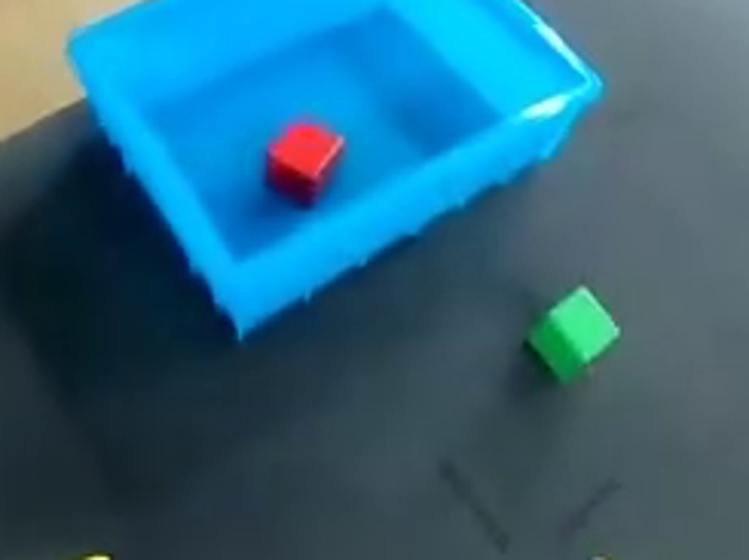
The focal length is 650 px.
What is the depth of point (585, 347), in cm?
29.2
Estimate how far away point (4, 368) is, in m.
0.287
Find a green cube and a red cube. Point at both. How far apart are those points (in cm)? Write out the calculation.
Green cube: pixel (579, 328), depth ≈ 29.5 cm
Red cube: pixel (307, 151), depth ≈ 30.6 cm
Gap in the image plane ≈ 15.7 cm
Depth gap = 30.6 − 29.5 = 1.1 cm
Total distance = √(gap in the image plane² + depth gap²) = √(15.7² + 1.1²) = 15.7 cm
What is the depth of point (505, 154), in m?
0.310
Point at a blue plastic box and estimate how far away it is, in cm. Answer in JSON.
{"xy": [374, 32], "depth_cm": 38.4}
